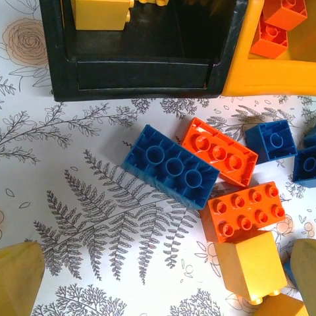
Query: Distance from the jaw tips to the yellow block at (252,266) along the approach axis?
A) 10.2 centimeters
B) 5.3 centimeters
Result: B
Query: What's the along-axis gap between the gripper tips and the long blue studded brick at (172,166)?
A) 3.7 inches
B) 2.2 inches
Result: A
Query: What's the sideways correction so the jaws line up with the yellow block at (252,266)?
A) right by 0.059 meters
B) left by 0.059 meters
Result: A
